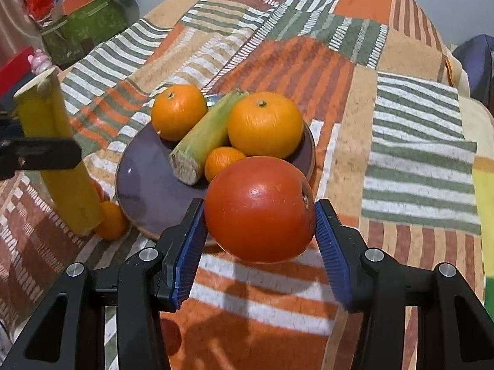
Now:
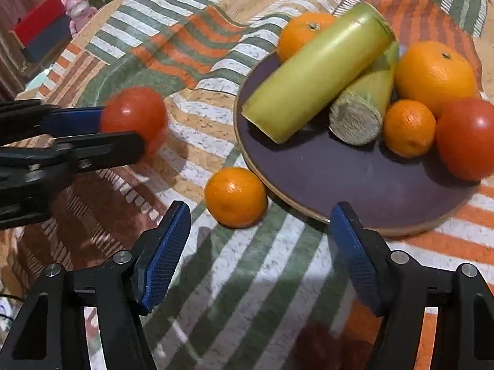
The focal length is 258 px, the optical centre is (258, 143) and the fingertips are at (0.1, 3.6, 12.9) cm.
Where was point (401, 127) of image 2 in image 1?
[211, 169]
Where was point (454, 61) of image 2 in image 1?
[269, 107]
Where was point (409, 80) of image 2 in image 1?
[232, 129]
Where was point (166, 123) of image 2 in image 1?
[86, 175]
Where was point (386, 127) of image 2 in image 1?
[204, 169]
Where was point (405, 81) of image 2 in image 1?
[230, 130]
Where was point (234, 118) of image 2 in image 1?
[116, 171]
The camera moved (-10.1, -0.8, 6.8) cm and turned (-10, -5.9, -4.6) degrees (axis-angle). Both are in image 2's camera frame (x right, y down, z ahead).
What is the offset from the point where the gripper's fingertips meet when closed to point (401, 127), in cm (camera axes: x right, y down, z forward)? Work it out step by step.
In image 1: (211, 169)
Lens distortion: too large to triangulate
Depth by eye ≈ 13.6 cm
Right of the camera ≈ 8.5 cm
Down from the camera ≈ -1.0 cm
From the fingertips = (right, down, depth) - fingertips = (8.5, -1.0, 13.6) - (0.1, 3.6, 12.9) = (8.4, -4.6, 0.7) cm
Is that point where the fingertips would close? no
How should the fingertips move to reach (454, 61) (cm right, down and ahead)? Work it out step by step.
In image 1: (269, 107)
Lens distortion: too large to triangulate
Depth by eye ≈ 13.2 cm
Right of the camera ≈ 13.5 cm
Down from the camera ≈ -5.6 cm
From the fingertips = (right, down, depth) - fingertips = (13.5, -5.6, 13.2) - (0.1, 3.6, 12.9) = (13.4, -9.2, 0.3) cm
Is that point where the fingertips would close? no
